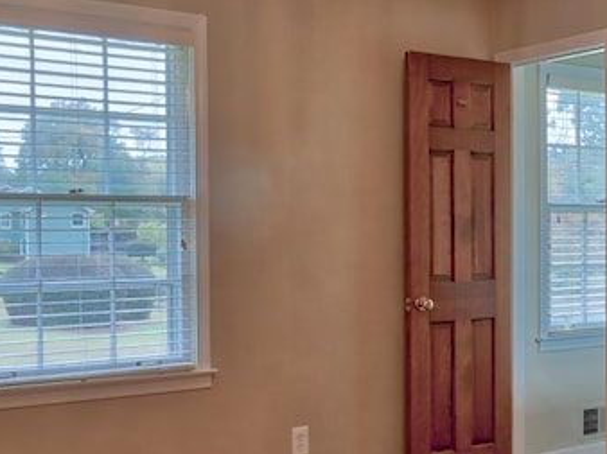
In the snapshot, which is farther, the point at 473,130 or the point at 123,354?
the point at 473,130

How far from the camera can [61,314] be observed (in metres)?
3.34

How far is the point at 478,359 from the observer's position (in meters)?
4.15

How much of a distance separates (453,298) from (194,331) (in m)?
1.30

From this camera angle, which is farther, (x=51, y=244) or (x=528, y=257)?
(x=528, y=257)

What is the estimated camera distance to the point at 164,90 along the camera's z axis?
3.56 m

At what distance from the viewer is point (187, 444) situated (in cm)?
357

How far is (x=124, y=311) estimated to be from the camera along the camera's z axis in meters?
3.47

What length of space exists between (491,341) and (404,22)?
1666 mm

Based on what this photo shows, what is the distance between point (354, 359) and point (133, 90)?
1596mm

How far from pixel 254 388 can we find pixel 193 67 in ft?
4.66

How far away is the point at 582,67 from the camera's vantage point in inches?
190

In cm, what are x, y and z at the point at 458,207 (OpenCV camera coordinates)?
(77, -10, 411)

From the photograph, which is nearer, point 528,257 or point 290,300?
point 290,300

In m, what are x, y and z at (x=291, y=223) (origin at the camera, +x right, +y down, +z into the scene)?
(-0.05, -0.02, 3.82)

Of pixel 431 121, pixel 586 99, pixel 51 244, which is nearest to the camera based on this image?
pixel 51 244

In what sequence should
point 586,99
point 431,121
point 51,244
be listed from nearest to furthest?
point 51,244, point 431,121, point 586,99

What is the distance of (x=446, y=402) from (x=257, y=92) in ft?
5.75

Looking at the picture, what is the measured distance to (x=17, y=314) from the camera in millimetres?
3265

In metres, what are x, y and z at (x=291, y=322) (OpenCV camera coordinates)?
(-0.05, 0.44, 3.82)

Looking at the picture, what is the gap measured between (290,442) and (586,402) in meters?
1.99

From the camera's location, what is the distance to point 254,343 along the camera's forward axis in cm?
373

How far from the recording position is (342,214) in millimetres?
3961
